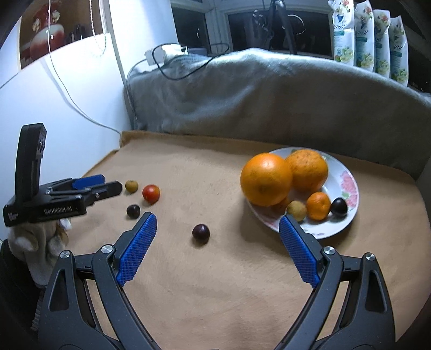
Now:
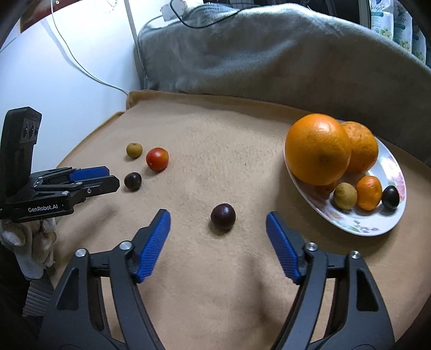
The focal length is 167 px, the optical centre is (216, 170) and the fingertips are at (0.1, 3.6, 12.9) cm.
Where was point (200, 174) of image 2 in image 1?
[184, 204]
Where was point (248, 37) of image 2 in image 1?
[217, 85]
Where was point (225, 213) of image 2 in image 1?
[201, 230]
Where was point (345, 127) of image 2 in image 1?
[293, 157]
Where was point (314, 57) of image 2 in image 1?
[271, 98]
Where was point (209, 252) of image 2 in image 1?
[192, 259]
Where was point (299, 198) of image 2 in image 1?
[255, 216]
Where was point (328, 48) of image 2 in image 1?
[282, 88]
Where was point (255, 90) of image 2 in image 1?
[226, 130]
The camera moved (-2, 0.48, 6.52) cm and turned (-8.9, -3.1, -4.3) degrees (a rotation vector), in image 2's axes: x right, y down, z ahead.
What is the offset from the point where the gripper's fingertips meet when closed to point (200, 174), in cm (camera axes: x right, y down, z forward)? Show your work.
In image 1: (184, 204)
Lens distortion: small
With the camera's turn undone = (184, 204) rotated by (8.9, 3.1, 4.3) degrees = (192, 175)
Shift in x = 192 - 200 = -8 px, too small to triangulate
Estimated depth: about 20.3 cm
Right of the camera = (x - centre x) * depth / focal length = (200 - 216) * 20.3 / 167 = -1.9 cm
Down from the camera = (y - centre y) * depth / focal length = (174 - 170) * 20.3 / 167 = 0.5 cm
Offset = (right, down, depth) - fingertips = (-1.9, 0.5, 20.3) - (0.1, 3.6, 12.9) = (-2.0, -3.1, 7.4) cm
If I closed now, would that point be between the fingertips? no
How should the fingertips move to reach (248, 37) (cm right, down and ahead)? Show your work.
In image 1: (217, 85)
Lens distortion: too large to triangulate
Estimated depth: about 19.7 cm
Right of the camera: about 5.0 cm
Down from the camera: about -20.9 cm
Offset = (right, down, depth) - fingertips = (5.0, -20.9, 19.7) - (0.1, 3.6, 12.9) = (4.9, -24.5, 6.8) cm
If I closed now, would that point be between the fingertips? no
